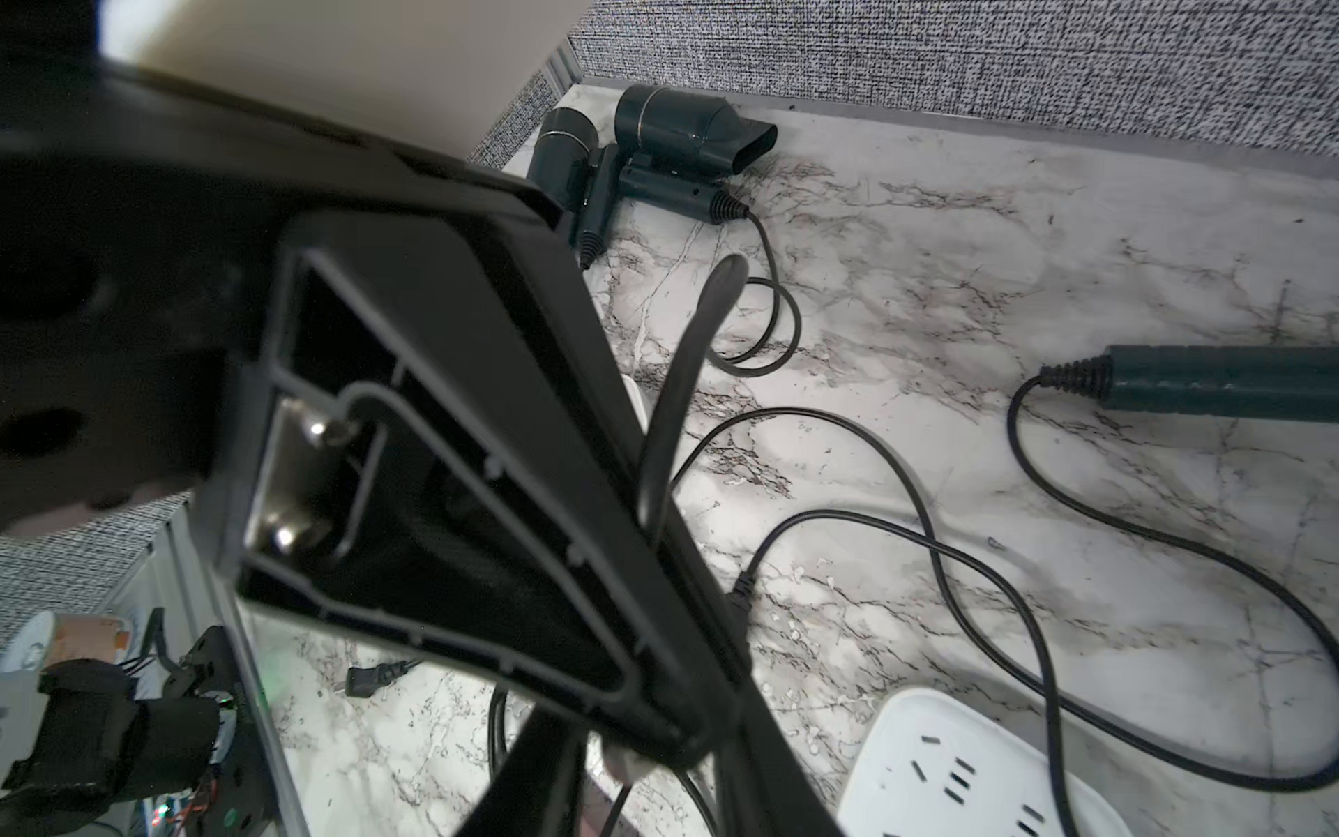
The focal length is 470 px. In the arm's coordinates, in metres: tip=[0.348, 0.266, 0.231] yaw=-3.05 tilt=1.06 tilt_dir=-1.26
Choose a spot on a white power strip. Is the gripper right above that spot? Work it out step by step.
White power strip: at (946, 774)
Spot straight below the gripper: (788, 702)
Error right in the image ≈ 0.069 m
Error up in the image ≈ -0.026 m
Image right, in the arm's axes = (cos(yaw), sin(yaw)) = (cos(-3.05), sin(-3.05)) = (-0.996, -0.091)
Image up, in the arm's axes = (-sin(yaw), cos(yaw)) = (0.091, -0.996)
Move = error right × image right + error up × image up = 0.069 × (-0.996, -0.091) + (-0.026) × (0.091, -0.996) = (-0.071, 0.020) m
Target = tip + move = (0.348, 0.266) + (-0.071, 0.020) = (0.277, 0.286) m
Length of the move = √((-0.071)² + 0.020²) = 0.074 m
Lined up (within 0.02 m)? 0.074 ≥ 0.02, so no
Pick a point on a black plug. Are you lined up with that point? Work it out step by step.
Black plug: at (365, 681)
Spot straight below the gripper: (788, 702)
Error right in the image ≈ -0.318 m
Error up in the image ≈ 0.012 m
Image right, in the arm's axes = (cos(yaw), sin(yaw)) = (cos(-3.05), sin(-3.05)) = (-0.996, -0.091)
Image up, in the arm's axes = (-sin(yaw), cos(yaw)) = (0.091, -0.996)
Move = error right × image right + error up × image up = -0.318 × (-0.996, -0.091) + 0.012 × (0.091, -0.996) = (0.318, 0.017) m
Target = tip + move = (0.348, 0.266) + (0.318, 0.017) = (0.666, 0.283) m
Length of the move = √(0.318² + 0.017²) = 0.318 m
Lined up (within 0.02 m)? 0.318 ≥ 0.02, so no
